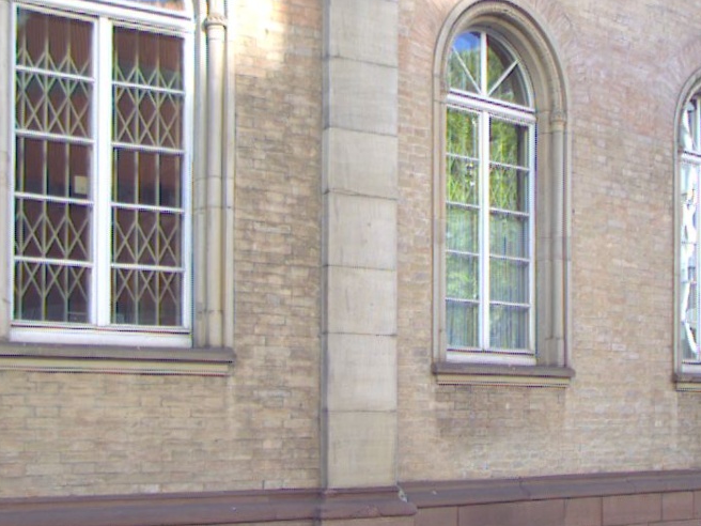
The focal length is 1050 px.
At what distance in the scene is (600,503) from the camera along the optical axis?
28.9 ft

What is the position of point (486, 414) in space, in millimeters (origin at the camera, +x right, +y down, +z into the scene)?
(1069, 1136, 8176)

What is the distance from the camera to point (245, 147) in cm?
691

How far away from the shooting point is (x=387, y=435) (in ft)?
24.1

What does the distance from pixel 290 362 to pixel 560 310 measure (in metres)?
2.90

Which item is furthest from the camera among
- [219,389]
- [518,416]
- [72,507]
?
[518,416]

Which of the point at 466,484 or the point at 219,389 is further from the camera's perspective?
the point at 466,484

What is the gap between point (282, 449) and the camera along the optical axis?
6.76 metres

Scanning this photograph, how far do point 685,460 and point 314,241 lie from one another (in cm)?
476

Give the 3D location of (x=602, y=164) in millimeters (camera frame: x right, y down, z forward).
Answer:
(2183, -804, 9331)

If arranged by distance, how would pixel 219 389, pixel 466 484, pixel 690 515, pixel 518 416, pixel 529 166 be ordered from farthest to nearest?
pixel 690 515 > pixel 529 166 > pixel 518 416 > pixel 466 484 > pixel 219 389

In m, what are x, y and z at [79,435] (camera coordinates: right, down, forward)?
(-1.61, 0.98, 6.13)

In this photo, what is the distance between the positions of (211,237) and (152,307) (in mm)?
1762

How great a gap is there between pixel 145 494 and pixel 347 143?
2.59 m

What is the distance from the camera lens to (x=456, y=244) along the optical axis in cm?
863

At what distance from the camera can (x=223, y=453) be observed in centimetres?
655

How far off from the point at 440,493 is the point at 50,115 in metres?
3.72

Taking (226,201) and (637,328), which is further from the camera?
(637,328)

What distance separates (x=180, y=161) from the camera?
6.85m

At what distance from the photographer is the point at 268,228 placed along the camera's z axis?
6.92 m

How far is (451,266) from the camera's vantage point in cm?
857

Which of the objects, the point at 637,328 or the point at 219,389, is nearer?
the point at 219,389

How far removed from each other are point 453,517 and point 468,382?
1019 millimetres
